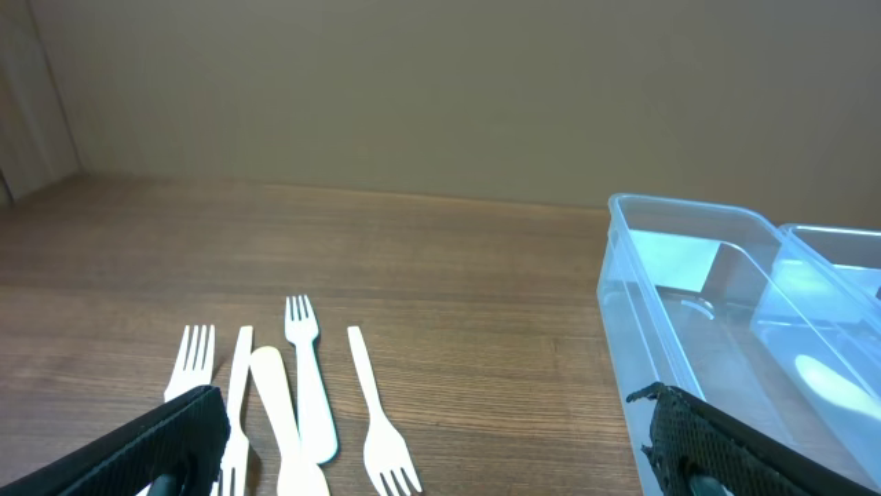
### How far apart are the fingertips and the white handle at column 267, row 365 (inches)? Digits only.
10.4

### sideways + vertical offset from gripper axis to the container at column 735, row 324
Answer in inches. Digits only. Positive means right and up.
[10.7, -6.7]

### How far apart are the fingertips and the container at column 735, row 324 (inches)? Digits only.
16.4

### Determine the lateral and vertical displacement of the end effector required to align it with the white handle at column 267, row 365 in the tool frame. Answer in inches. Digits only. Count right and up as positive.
[-4.9, -5.7]

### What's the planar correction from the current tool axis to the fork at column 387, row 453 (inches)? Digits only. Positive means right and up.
[-1.3, -6.2]

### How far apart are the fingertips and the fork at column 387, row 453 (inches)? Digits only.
7.8

